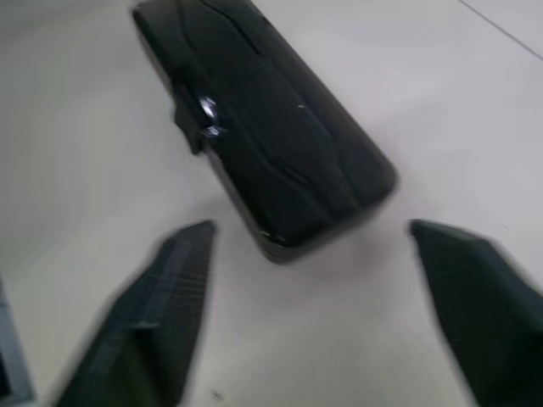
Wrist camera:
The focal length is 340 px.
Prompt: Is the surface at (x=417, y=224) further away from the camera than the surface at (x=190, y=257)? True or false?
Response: True

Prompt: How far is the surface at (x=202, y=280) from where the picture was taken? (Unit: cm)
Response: The z-distance from the camera to the surface at (x=202, y=280) is 8.4cm.

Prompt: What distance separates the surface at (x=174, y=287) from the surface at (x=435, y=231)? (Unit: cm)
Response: The surface at (x=174, y=287) and the surface at (x=435, y=231) sit about 6.7cm from each other.

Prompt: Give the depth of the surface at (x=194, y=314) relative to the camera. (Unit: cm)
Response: The surface at (x=194, y=314) lies at roughly 7.6cm from the camera.

